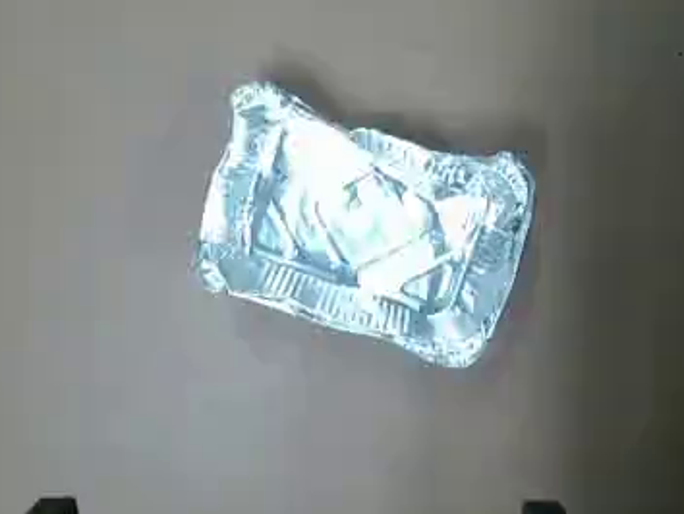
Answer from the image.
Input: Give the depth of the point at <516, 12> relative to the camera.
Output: 21.6 in.
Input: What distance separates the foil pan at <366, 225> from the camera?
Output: 22.2 in.
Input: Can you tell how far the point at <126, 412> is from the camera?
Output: 24.3 in.
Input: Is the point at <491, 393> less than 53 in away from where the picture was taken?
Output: Yep.
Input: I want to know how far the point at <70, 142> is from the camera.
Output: 23.2 in.
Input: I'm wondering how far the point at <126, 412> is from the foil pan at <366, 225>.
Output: 10.0 in.
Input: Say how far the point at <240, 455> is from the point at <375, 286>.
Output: 7.2 in.
